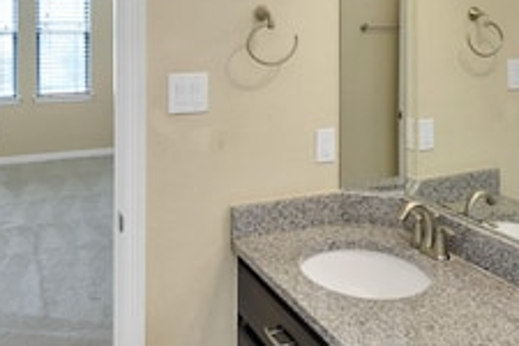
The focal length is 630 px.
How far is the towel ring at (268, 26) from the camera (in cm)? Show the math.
Edges: (251, 13), (296, 55)
Actual span: about 19.2 cm
Apparent span = sqrt((296 - 251)^2 + (55 - 13)^2) = 62 px
Depth = focal length * actual span / apparent span = 630 * 19.2 / 62 = 195.1 cm
